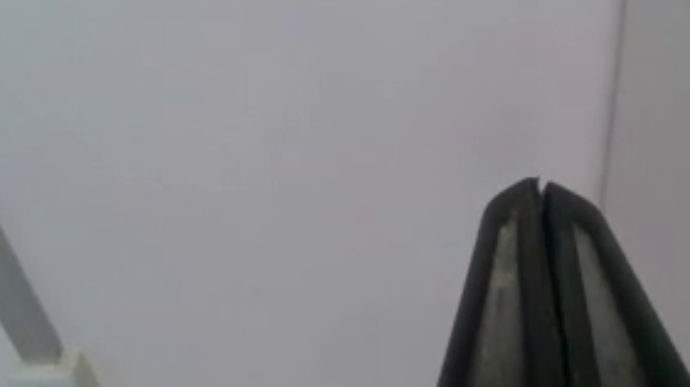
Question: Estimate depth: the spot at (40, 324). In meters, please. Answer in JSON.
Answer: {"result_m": 0.963}

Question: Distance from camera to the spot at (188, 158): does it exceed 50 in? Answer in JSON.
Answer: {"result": false}

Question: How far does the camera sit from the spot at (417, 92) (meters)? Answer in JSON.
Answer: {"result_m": 0.746}

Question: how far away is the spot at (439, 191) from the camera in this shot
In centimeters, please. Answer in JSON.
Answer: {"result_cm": 80.8}

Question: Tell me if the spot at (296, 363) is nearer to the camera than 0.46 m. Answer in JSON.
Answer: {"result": false}

